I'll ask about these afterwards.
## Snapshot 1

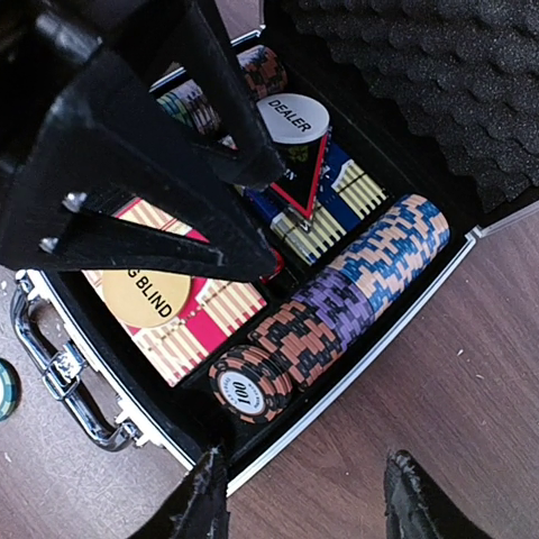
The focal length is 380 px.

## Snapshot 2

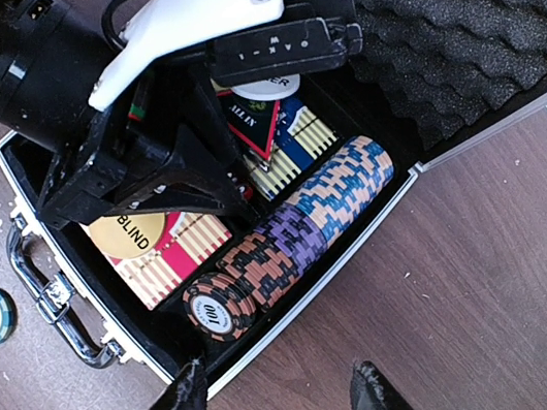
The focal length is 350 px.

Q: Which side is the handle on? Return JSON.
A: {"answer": "left"}
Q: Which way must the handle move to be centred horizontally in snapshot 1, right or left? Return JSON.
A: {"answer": "right"}
